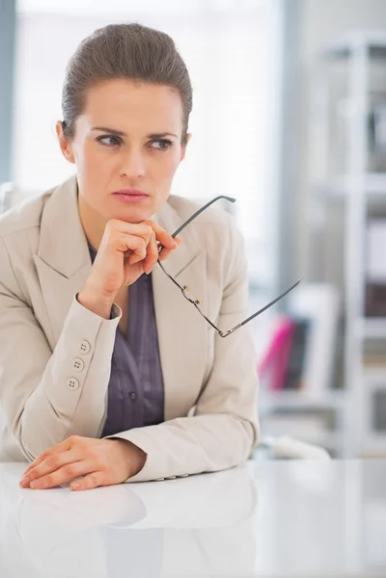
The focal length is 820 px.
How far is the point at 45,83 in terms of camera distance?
3137mm

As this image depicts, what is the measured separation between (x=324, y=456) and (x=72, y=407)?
53 cm

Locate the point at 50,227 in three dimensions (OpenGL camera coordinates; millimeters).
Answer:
(-222, 96, -1280)

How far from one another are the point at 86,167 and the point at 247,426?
0.46 metres

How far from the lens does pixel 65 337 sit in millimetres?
1109

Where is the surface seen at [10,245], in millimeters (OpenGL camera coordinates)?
(-279, 67, -1252)

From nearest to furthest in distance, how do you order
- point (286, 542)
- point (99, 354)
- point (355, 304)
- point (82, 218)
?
point (286, 542)
point (99, 354)
point (82, 218)
point (355, 304)

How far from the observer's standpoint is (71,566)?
0.67 metres

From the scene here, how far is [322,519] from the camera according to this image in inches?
33.5

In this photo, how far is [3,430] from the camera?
49.4 inches

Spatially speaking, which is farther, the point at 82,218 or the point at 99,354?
the point at 82,218

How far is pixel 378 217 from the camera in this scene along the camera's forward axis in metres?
3.36

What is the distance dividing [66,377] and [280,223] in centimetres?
236

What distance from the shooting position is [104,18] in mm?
3197

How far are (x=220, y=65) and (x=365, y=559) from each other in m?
2.82

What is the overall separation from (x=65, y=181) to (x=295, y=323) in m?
1.79

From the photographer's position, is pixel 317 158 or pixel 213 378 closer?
pixel 213 378

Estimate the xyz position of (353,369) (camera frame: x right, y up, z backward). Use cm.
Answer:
(60, -30, -308)

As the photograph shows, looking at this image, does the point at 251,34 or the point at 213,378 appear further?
the point at 251,34

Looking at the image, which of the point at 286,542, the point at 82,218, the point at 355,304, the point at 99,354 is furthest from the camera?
the point at 355,304

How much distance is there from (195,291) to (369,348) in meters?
2.30

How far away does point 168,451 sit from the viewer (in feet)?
3.56

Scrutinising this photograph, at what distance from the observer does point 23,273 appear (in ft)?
4.06
